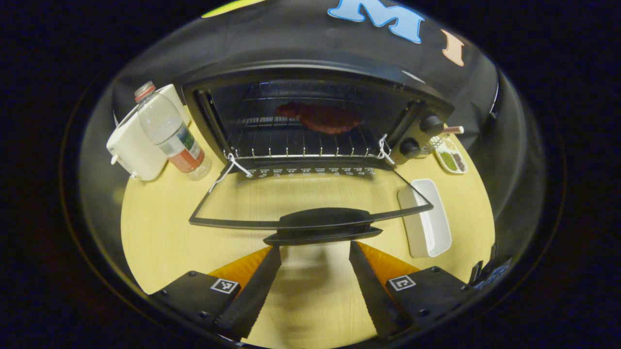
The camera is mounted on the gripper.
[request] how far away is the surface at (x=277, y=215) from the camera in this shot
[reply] It's 213 mm away.
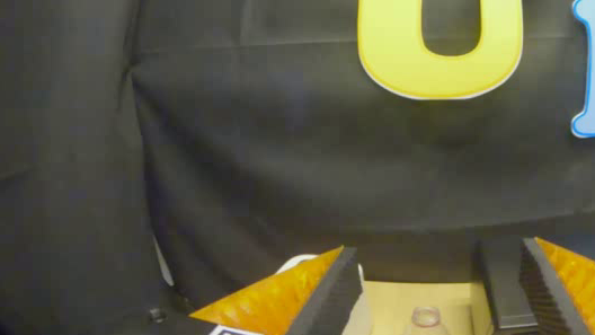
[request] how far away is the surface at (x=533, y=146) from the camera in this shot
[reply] It's 541 mm away.
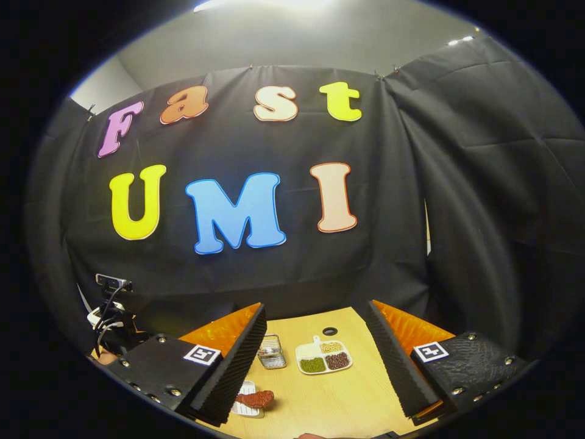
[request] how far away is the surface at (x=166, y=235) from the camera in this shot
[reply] It's 630 mm away.
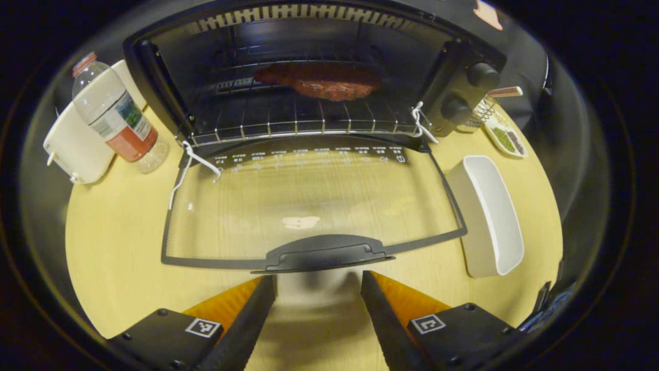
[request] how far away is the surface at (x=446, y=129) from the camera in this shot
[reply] It's 202 mm away.
